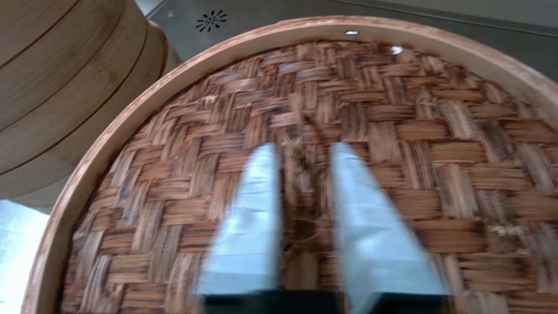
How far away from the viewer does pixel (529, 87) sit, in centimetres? Somewhere near 13.5 cm.
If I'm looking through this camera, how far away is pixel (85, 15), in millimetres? Around 235 mm.
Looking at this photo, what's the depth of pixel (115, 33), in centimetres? Close to 26.5 cm.
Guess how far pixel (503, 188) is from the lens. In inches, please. 4.5 in or so.
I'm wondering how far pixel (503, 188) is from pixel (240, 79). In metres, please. Somewhere around 0.160 m.
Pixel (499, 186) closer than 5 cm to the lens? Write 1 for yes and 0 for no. 0
